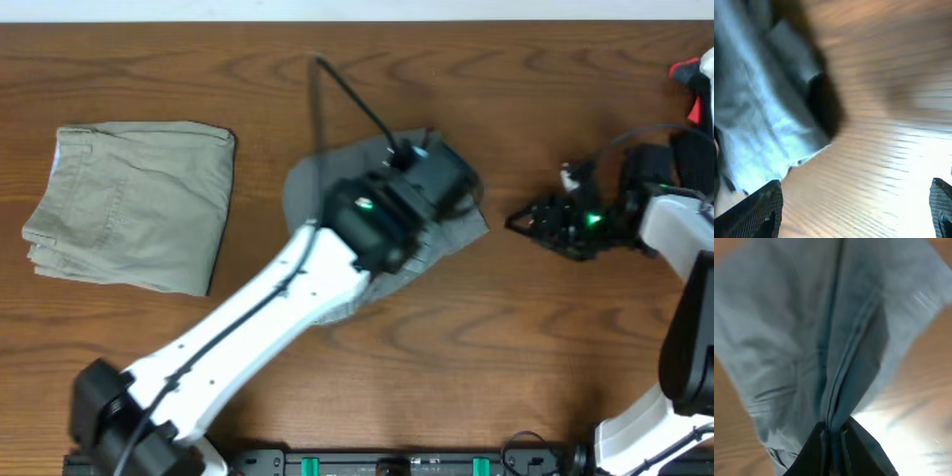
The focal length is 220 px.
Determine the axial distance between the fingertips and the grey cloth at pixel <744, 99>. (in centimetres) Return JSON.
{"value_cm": 8.1}
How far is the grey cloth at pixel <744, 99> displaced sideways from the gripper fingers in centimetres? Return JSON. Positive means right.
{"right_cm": -8.4}
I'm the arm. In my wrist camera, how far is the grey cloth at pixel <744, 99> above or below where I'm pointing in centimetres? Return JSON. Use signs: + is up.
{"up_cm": 1.7}
